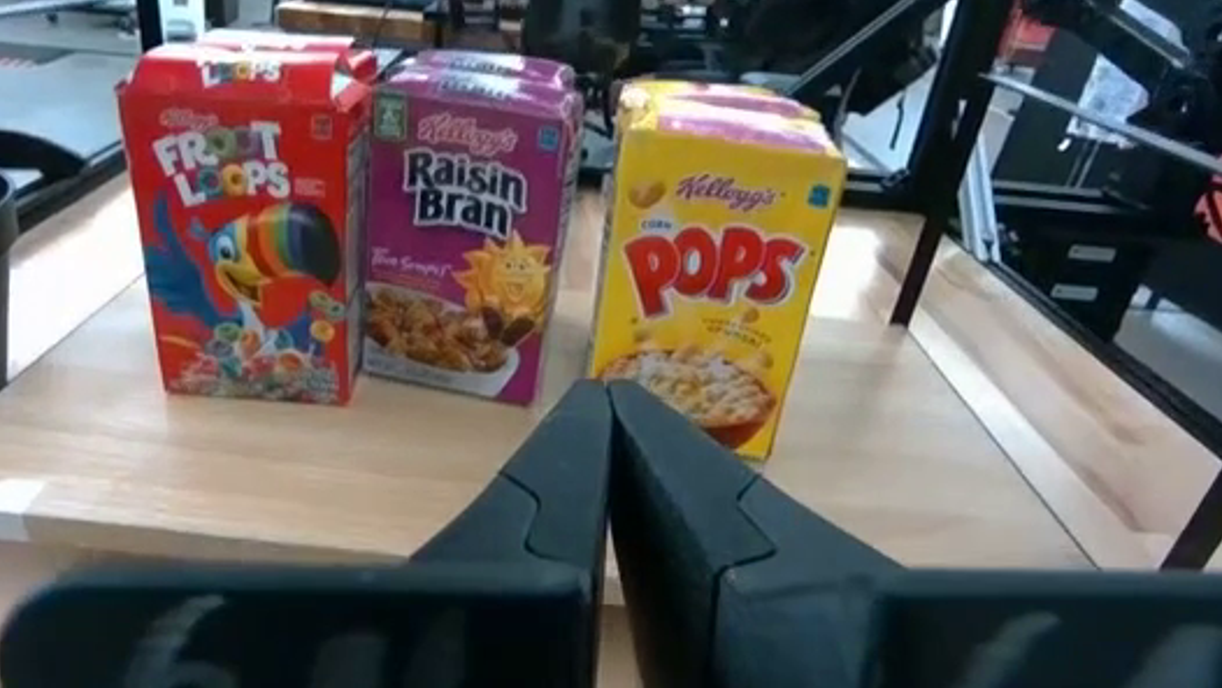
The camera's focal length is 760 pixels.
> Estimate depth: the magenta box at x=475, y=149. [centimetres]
27.1 centimetres
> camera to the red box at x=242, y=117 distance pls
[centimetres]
25.2 centimetres
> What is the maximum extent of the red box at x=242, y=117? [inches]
5.2 inches
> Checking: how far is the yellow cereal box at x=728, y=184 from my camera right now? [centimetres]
26.7 centimetres
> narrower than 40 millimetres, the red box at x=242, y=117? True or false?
false
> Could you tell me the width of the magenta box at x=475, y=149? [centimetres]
7.5 centimetres
